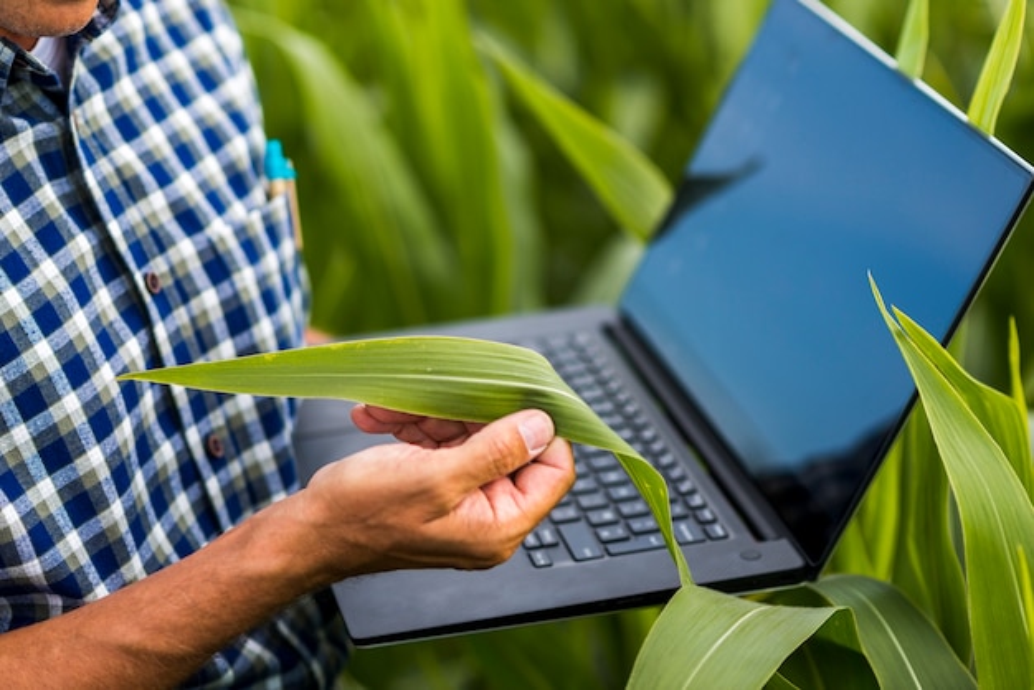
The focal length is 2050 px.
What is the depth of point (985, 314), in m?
1.995
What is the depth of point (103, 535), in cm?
137.5
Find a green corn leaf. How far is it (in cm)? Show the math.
Pixel: (431, 392)
Endpoints: (119, 377), (659, 476)
Span in the image = √((659 − 119)² + (476 − 377)²) = 549 px
Real span ≈ 32.5 cm
Depth = focal length × real span ÷ span in the image = 2050 × 32.5 ÷ 549 = 121.4 cm
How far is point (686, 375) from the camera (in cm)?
157.7
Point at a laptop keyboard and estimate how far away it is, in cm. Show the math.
Pixel: (605, 479)
Endpoints: (577, 334), (631, 552)
Span in the image = √((631 − 577)² + (552 − 334)²) = 225 px
Real span ≈ 15.6 cm
Depth = focal length × real span ÷ span in the image = 2050 × 15.6 ÷ 225 = 142.1 cm
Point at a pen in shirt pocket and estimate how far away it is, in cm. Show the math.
Pixel: (283, 182)
Endpoints: (270, 139), (301, 245)
Span in the image = √((301 − 270)² + (245 − 139)²) = 110 px
Real span ≈ 8.7 cm
Depth = focal length × real span ÷ span in the image = 2050 × 8.7 ÷ 110 = 162.1 cm
